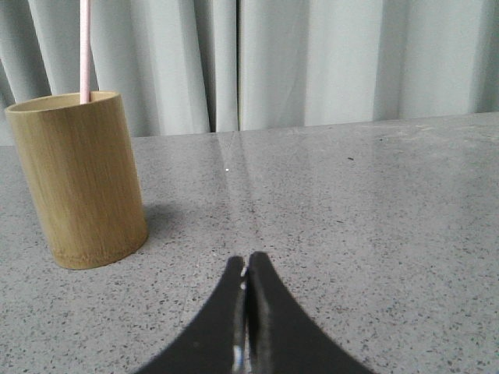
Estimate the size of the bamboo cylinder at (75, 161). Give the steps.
True size ≈ 14.7 cm
Edge pixels: (61, 95), (98, 266)
Size in the image = sqrt((98 - 61)^2 + (266 - 95)^2) = 175 px
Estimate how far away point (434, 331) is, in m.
0.220
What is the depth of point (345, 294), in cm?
25.5
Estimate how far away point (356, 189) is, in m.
0.409
